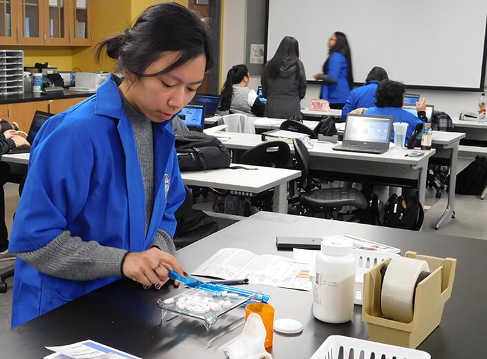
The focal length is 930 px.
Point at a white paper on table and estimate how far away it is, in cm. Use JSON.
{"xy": [256, 268], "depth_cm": 227.5}
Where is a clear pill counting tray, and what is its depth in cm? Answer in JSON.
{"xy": [203, 305], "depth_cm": 195.6}
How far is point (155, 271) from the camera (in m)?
1.995
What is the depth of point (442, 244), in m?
2.541
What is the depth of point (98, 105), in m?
2.070
